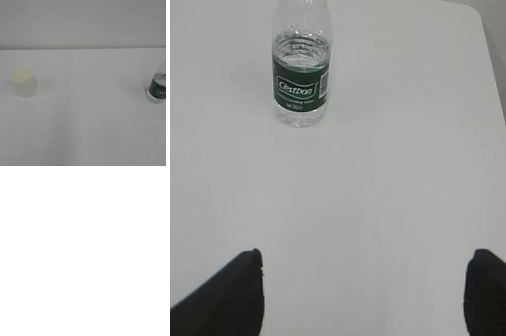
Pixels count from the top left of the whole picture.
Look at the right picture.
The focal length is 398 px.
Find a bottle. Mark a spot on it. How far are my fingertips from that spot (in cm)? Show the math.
Where the fingertips would meet: pixel (362, 265), depth ≈ 12.1 cm
Bottle: pixel (300, 67), depth ≈ 39.9 cm
Ahead = object depth - fingertip depth = 39.9 - 12.1 = 27.8 cm
Right of the fingertips ≈ -6.4 cm
Down from the fingertips ≈ -13.9 cm
Total distance = √(ahead² + right² + down²) = √(27.8² + (-6.4)² + (-13.9)²) = 31.7 cm
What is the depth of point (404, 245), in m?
0.397
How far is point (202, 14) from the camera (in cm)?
54.8
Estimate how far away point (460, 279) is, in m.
0.386
